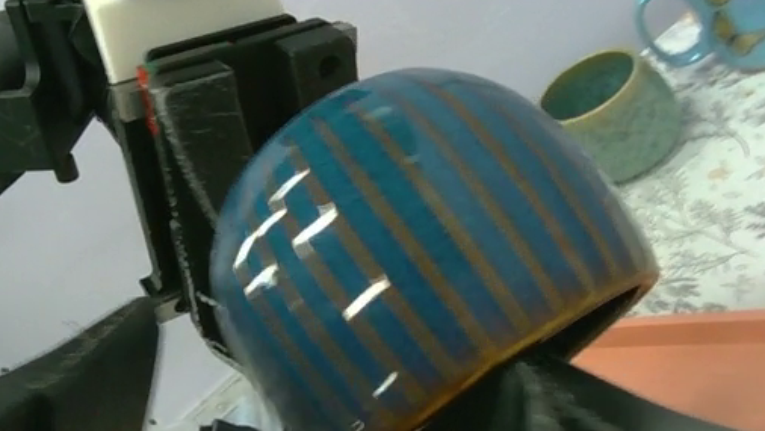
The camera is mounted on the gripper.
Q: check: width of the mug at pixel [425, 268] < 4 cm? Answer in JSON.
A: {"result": false}
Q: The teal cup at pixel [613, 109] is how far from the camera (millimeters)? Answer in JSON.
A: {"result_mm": 522}
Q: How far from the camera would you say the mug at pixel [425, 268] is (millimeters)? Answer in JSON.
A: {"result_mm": 103}
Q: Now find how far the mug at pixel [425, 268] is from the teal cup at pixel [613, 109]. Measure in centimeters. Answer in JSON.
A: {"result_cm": 48.9}
